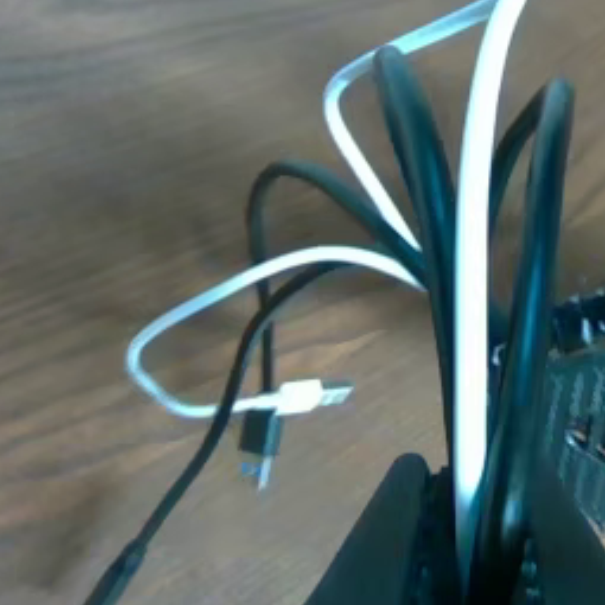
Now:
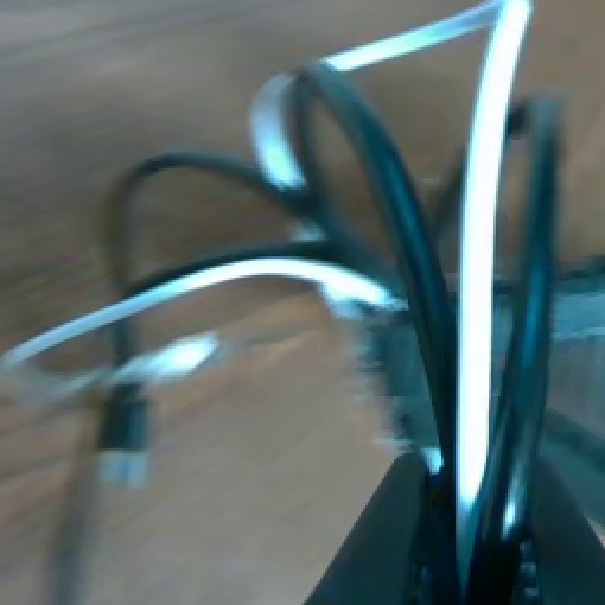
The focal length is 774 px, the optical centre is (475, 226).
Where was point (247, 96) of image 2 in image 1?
[317, 94]
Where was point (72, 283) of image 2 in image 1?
[145, 276]
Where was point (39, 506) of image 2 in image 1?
[112, 492]
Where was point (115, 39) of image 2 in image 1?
[188, 41]
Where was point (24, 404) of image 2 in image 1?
[99, 392]
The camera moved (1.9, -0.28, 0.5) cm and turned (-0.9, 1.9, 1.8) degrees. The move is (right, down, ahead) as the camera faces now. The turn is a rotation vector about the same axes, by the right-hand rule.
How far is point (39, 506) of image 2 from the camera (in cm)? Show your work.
Same point in image 1: (112, 492)
Lens distortion: too large to triangulate
Estimated depth ≈ 30.7 cm
